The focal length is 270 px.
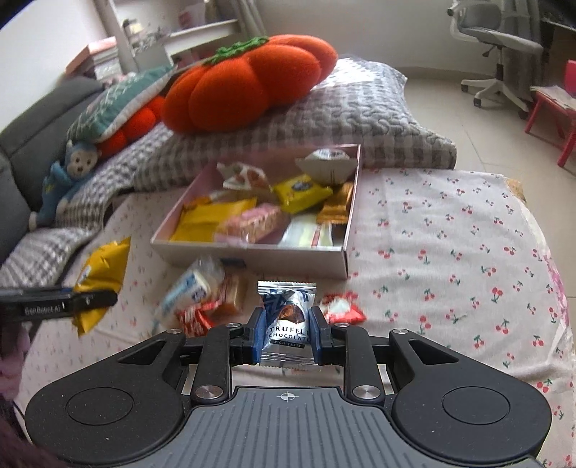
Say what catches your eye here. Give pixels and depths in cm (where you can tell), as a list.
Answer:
- brown snack [232, 291]: 26.9 cm
- box [251, 257]: 28.1 cm
- silver truffle chocolate packet [286, 320]: 11.9 cm
- blue-white packet [189, 288]: 26.9 cm
- office chair [497, 47]
- blue monkey toy [62, 179]: 55.4 cm

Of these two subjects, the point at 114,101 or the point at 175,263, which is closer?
the point at 175,263

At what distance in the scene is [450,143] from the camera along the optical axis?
34.1cm

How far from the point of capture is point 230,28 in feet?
4.72

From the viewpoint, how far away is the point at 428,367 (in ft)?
0.20

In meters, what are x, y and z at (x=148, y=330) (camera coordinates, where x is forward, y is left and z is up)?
(0.291, 0.175, -0.102)

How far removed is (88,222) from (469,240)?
71.3 cm

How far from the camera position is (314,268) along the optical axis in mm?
268

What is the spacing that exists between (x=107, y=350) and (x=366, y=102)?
554mm

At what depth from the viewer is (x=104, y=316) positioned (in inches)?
12.83

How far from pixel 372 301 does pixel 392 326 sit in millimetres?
33

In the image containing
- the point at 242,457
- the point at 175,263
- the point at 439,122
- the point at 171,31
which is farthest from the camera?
the point at 171,31

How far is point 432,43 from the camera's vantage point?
1373mm

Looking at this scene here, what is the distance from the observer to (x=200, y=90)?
0.38 meters

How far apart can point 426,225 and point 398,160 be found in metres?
0.14

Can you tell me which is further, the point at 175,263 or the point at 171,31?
the point at 171,31

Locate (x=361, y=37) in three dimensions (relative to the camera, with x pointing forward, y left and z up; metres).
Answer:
(1.529, -0.556, 1.612)

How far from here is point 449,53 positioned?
4.541 feet
